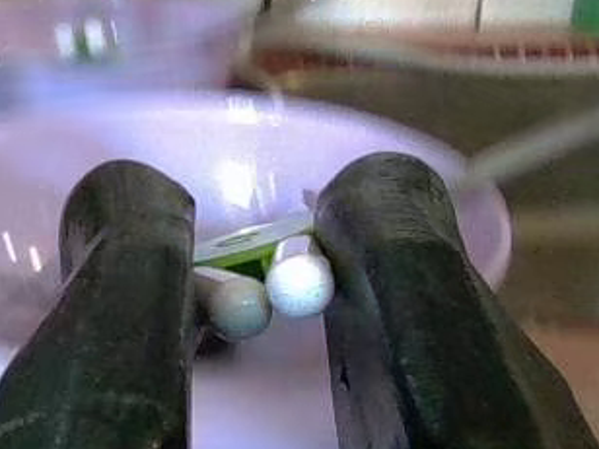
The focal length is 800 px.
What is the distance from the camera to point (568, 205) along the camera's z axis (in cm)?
64.7

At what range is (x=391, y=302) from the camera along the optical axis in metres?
0.073

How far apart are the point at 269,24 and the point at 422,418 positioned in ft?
1.867

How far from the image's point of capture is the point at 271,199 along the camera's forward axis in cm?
23.6

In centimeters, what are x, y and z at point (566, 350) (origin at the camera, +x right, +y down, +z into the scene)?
(7.9, 3.8, 25.2)

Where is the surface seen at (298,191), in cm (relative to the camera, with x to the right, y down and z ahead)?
(-0.1, -1.0, 23.4)

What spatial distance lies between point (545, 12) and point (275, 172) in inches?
20.18

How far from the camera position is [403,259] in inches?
3.11

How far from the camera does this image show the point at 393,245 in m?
0.082

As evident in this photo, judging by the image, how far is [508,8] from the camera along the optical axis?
2.180 feet

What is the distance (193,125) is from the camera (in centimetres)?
24.4

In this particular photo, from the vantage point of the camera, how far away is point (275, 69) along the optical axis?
0.529 metres

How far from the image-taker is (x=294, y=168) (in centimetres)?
23.5

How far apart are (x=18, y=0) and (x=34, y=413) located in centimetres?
35.6

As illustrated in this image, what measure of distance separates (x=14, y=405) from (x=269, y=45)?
1.665ft

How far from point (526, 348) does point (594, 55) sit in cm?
58.7

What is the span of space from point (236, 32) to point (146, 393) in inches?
11.26

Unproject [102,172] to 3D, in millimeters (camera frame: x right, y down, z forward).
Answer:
(-26, -7, 102)
